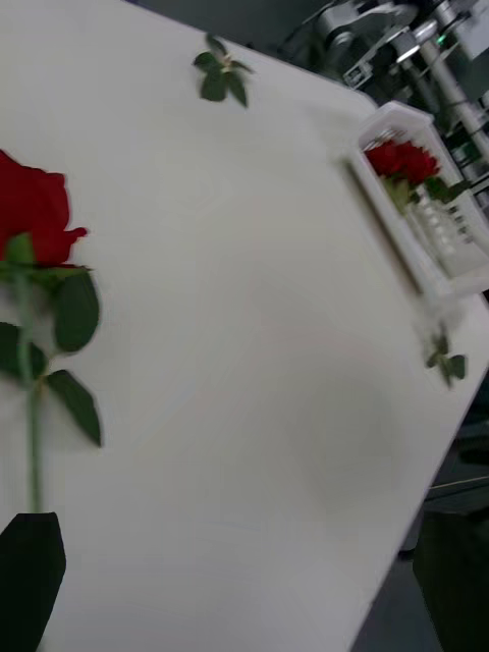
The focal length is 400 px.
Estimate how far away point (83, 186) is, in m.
0.345
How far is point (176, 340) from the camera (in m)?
0.347
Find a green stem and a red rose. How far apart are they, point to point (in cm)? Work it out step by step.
Green stem: pixel (20, 281), depth ~ 24.6 cm
Red rose: pixel (40, 205), depth ~ 24.1 cm
Difference in the image plane ~ 4.8 cm
Depth difference = 24.6 - 24.1 = 0.5 cm
Distance = sqrt(difference in the image plane**2 + depth difference**2) = sqrt(4.8**2 + 0.5**2) = 4.8 cm
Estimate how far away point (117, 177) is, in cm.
37.4
